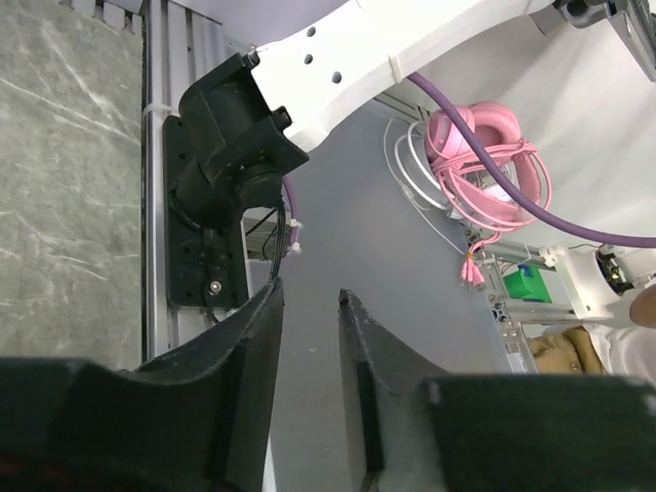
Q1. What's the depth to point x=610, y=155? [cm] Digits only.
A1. 119.1

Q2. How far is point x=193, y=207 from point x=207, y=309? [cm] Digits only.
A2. 8.6

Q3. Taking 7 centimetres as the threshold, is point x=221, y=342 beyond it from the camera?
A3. Yes

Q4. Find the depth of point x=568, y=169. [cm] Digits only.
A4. 120.9

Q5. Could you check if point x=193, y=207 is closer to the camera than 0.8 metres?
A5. Yes

